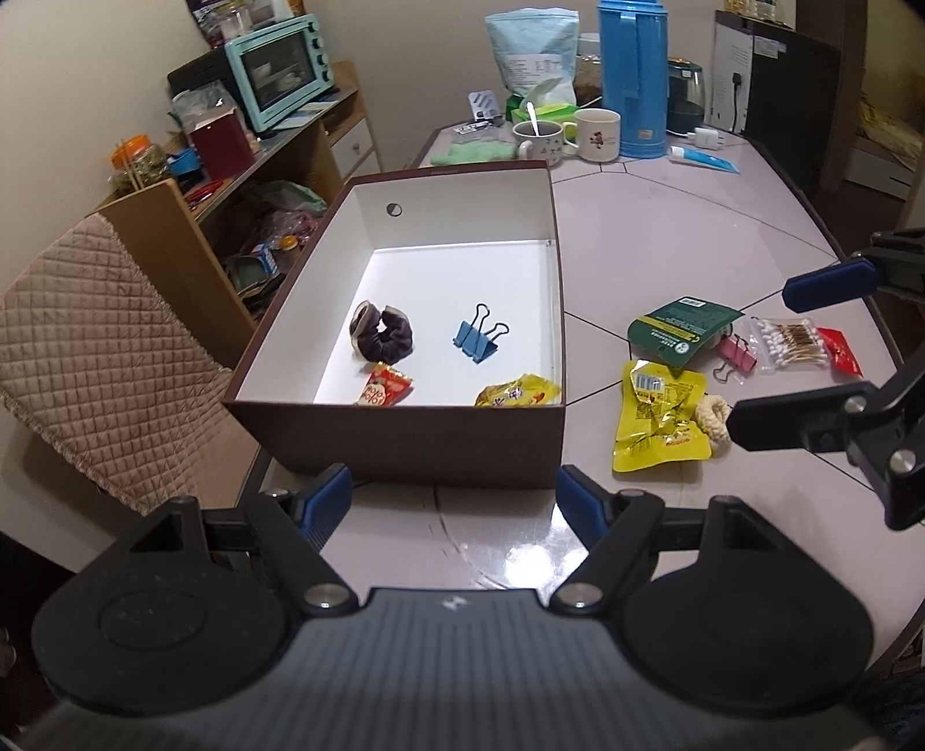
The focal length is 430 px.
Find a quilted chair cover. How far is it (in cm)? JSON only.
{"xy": [99, 353], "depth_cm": 63.2}
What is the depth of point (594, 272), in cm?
48.5
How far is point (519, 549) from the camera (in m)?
0.302
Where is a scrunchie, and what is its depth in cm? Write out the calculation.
Location: (382, 338)
Endpoints: (374, 364), (388, 305)
Size in pixels = √((388 − 374)² + (364 − 305)²) = 61 px
Physical size ≈ 6.0 cm
Distance from the camera = focal length × physical size ÷ size in pixels = 430 × 6.0 ÷ 61 = 42.3 cm
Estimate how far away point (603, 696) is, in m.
0.038
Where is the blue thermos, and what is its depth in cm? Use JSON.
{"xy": [633, 75], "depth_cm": 54.5}
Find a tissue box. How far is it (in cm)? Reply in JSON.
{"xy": [541, 110], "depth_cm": 69.2}
